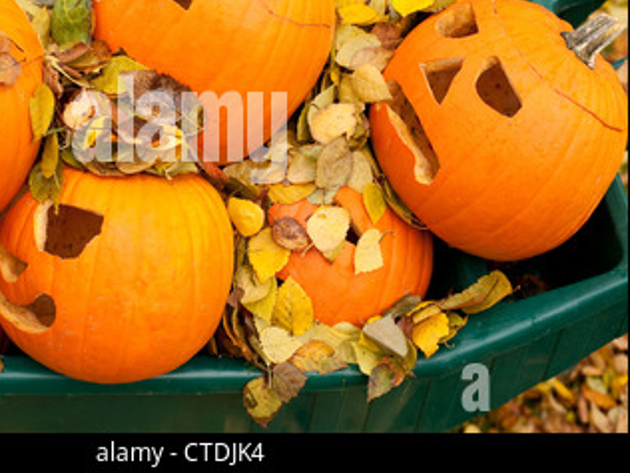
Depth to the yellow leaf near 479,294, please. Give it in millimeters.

About 1240 millimeters from the camera.

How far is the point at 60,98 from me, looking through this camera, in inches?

The depth is 46 inches.

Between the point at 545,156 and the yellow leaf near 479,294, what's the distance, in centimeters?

My estimate is 14 centimeters.

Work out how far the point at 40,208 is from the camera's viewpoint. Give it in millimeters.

It's 1165 millimeters away.

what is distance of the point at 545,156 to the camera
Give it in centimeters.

It's about 118 centimeters away.

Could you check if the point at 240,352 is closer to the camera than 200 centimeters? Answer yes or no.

Yes.

